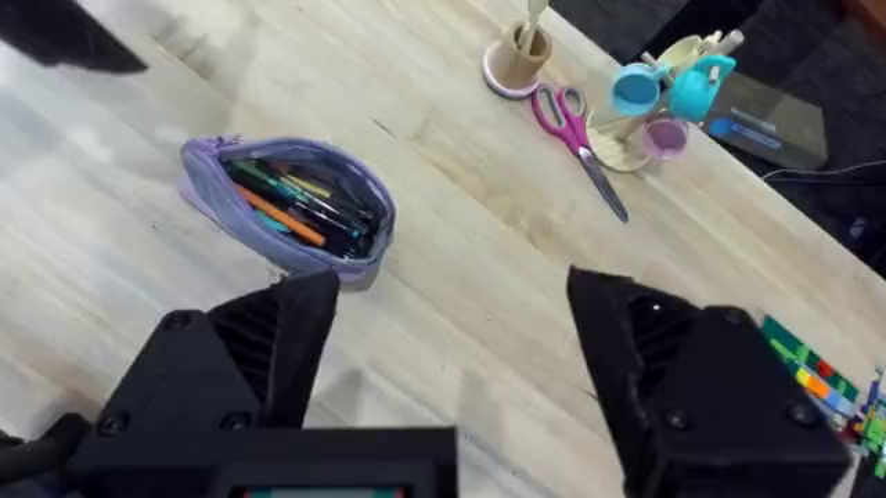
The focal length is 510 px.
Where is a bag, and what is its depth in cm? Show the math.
Position in the image: (292, 208)
Edges: (182, 145), (387, 247)
Apparent size = sqrt((387 - 182)^2 + (247 - 145)^2) = 229 px
Physical size ≈ 21.0 cm
Distance = focal length * physical size / apparent size = 510 * 21.0 / 229 = 46.8 cm
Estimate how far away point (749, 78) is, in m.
1.873
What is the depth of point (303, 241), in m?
0.500
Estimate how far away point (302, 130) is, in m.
0.569
